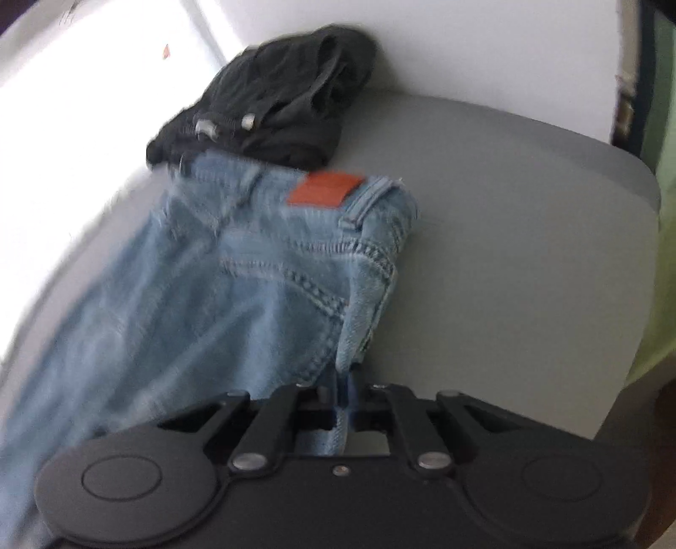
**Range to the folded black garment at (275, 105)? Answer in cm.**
30 cm

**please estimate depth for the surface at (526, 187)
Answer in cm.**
22 cm

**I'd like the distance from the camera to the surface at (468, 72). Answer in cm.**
27 cm

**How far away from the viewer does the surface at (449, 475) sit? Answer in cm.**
5 cm

